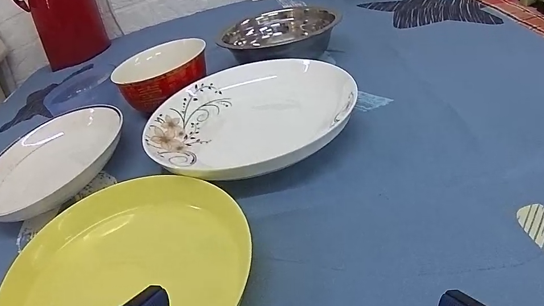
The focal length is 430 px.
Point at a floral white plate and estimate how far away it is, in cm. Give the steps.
Pixel: (250, 120)
Opposite edges: (143, 147), (357, 93)
Size in pixels = sqrt((357 - 143)**2 + (147 - 93)**2) = 221 px
Actual size ~ 17.3 cm
Depth = focal length * actual size / size in pixels = 430 * 17.3 / 221 = 33.7 cm
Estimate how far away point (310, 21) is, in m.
0.47
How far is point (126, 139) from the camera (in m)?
0.40
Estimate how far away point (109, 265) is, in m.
0.26
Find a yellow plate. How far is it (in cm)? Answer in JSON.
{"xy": [177, 233], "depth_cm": 26.8}
